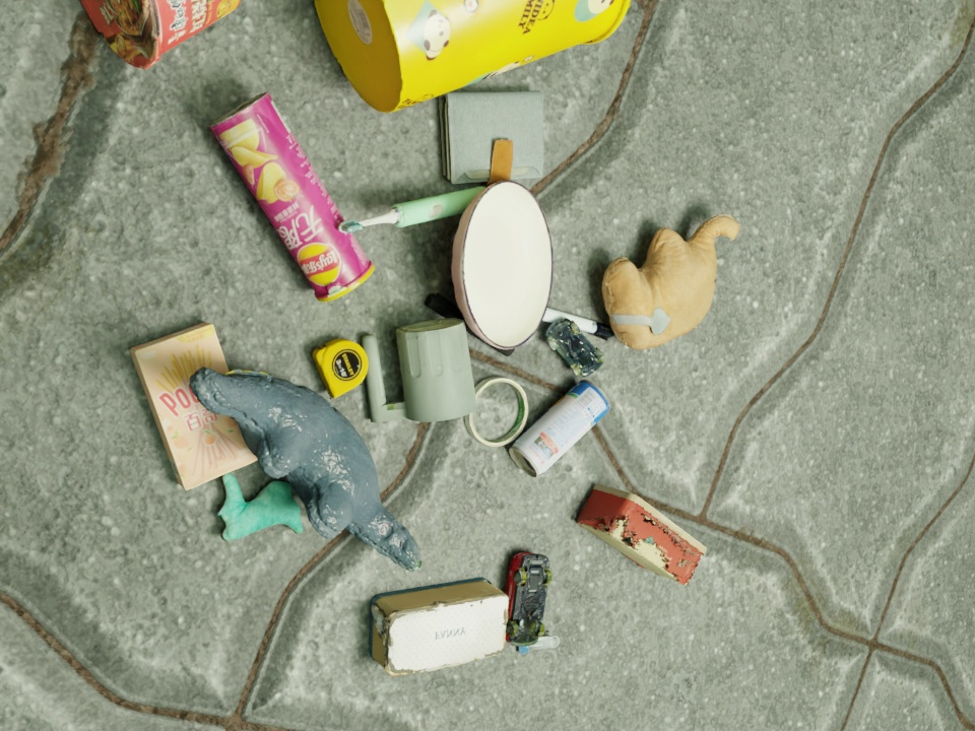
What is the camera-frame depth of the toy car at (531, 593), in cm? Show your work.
Opposite edges: (531, 552), (521, 646)
Actual span parallel to the image plane ≈ 12.0 cm
Span in pixels = √((531 - 521)² + (646 - 552)²) = 95 px
Focal length ≈ 930 px
Distance = focal length × actual span / span in pixels = 930 × 12.0 / 95 = 117.5 cm
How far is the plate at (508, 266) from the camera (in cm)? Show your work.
Opposite edges: (502, 181), (502, 352)
Actual span parallel to the image plane ≈ 19.7 cm
Span in pixels = 352 - 181 = 171 px
Distance = focal length × actual span / span in pixels = 930 × 19.7 / 171 = 107.1 cm
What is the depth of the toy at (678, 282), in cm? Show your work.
Opposite edges: (608, 315), (740, 227)
Actual span parallel to the image plane ≈ 20.6 cm
Span in pixels = √((740 - 608)² + (315 - 227)²) = 159 px
Distance = focal length × actual span / span in pixels = 930 × 20.6 / 159 = 120.5 cm
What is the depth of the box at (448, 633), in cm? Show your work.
Opposite edges: (371, 638), (508, 615)
Actual span parallel to the image plane ≈ 16.9 cm
Span in pixels = √((508 - 371)² + (638 - 615)²) = 139 px
Distance = focal length × actual span / span in pixels = 930 × 16.9 / 139 = 113.1 cm
